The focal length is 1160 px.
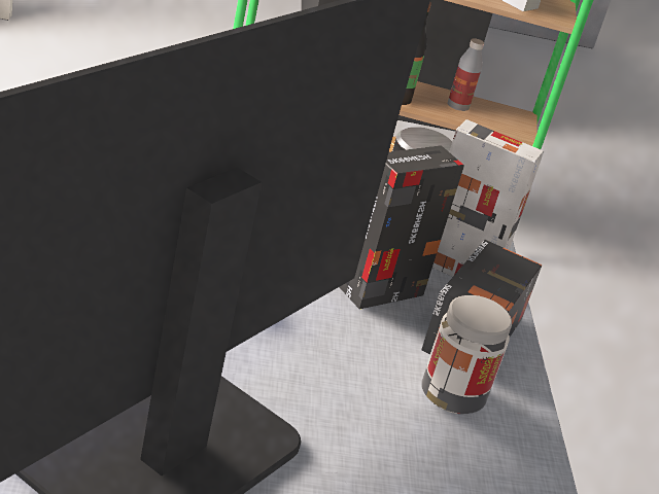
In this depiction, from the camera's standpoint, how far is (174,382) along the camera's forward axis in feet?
3.027

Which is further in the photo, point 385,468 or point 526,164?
point 526,164

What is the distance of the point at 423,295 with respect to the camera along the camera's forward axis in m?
1.300

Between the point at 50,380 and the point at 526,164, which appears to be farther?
the point at 526,164

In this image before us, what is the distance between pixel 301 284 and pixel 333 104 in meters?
0.192

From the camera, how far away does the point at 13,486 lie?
945 millimetres

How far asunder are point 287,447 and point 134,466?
139 mm

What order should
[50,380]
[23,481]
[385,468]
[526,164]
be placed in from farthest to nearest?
[526,164] > [385,468] > [23,481] > [50,380]

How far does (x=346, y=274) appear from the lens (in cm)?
113.5

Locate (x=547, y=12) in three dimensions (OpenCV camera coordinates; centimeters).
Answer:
(45.8, -49.3, 243.6)

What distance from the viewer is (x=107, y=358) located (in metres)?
0.872

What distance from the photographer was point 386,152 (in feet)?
3.526

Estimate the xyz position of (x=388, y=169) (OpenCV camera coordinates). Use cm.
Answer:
(6.0, -7.8, 117.0)

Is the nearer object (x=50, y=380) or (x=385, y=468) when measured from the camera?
(x=50, y=380)

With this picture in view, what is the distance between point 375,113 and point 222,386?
29.0cm

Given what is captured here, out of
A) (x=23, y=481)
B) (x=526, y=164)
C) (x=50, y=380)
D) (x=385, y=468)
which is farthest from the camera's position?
(x=526, y=164)

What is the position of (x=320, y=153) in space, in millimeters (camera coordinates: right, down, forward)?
(-7, -78, 977)

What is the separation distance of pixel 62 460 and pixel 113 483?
0.157ft

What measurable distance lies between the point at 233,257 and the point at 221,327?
70 millimetres

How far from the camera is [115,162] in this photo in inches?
30.11

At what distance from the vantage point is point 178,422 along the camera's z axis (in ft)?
3.123

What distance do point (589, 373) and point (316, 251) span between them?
144.1cm

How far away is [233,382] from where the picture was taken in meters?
1.108
